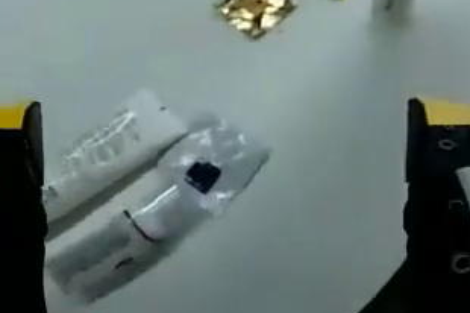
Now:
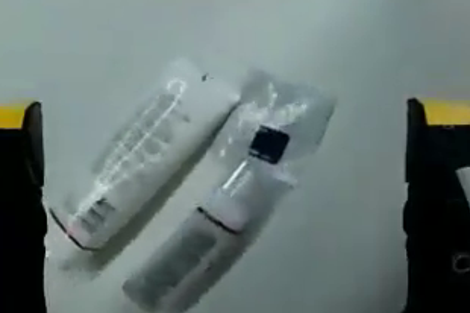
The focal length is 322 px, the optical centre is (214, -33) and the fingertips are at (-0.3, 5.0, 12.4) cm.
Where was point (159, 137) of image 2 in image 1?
[111, 147]
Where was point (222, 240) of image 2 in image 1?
[136, 244]
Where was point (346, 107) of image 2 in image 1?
[281, 157]
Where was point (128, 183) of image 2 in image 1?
[76, 178]
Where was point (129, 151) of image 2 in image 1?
[83, 153]
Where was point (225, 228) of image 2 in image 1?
[144, 235]
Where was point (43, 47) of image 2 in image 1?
[38, 58]
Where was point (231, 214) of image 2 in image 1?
[150, 225]
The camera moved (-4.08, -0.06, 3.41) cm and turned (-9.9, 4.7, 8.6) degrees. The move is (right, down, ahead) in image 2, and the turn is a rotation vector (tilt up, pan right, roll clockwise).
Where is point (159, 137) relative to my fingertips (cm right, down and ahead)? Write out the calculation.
Same point in image 1: (111, 147)
Lens distortion: too large to triangulate
Depth ≈ 18.6 cm
Right of the camera ≈ -3.6 cm
Down from the camera ≈ 11.0 cm
From the fingertips = (right, down, depth) − fingertips = (-3.6, 11.0, 18.6) − (-0.3, 5.0, 12.4) = (-3.3, 6.0, 6.2) cm
If I closed now, would that point be between the fingertips? no
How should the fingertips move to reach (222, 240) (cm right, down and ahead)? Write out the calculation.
Same point in image 1: (136, 244)
Lens distortion: too large to triangulate
Depth ≈ 13.1 cm
Right of the camera ≈ 0.4 cm
Down from the camera ≈ 15.2 cm
From the fingertips = (right, down, depth) − fingertips = (0.4, 15.2, 13.1) − (-0.3, 5.0, 12.4) = (0.7, 10.2, 0.7) cm
If I closed now, would that point be between the fingertips? no
